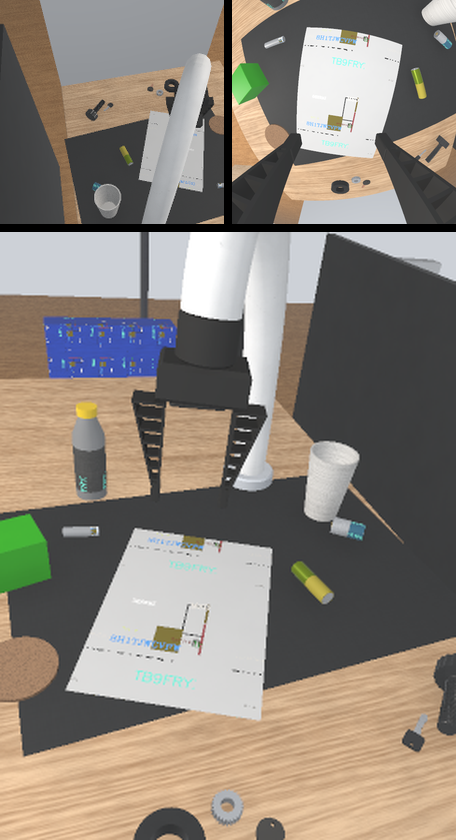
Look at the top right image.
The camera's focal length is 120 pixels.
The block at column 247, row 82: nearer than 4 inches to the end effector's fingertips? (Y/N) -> N.
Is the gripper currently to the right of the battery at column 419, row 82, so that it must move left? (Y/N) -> N.
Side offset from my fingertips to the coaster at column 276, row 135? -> 17.1 centimeters to the left.
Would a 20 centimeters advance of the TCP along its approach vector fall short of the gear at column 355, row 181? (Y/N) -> N.
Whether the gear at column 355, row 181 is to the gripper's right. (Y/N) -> Y.
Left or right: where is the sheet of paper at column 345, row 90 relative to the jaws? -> Right.
